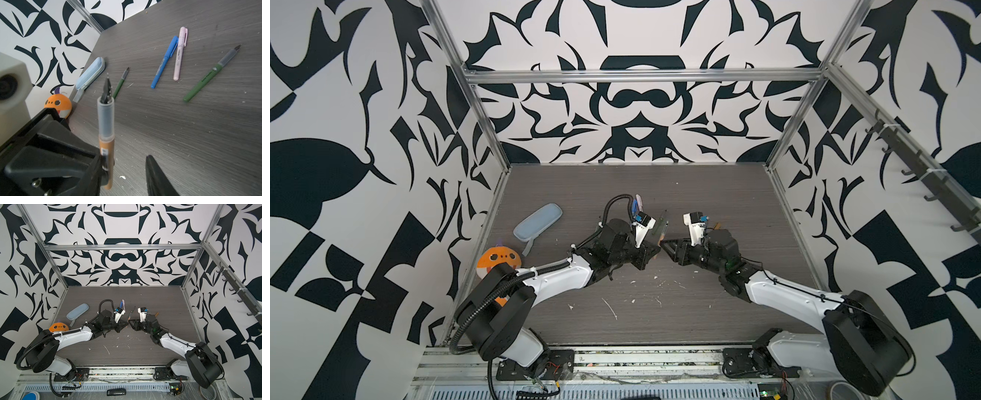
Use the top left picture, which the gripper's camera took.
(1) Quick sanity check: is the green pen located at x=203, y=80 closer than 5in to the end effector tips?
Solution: No
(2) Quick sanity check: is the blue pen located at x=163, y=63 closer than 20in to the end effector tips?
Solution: Yes
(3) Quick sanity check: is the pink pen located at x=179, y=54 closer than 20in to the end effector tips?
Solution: Yes
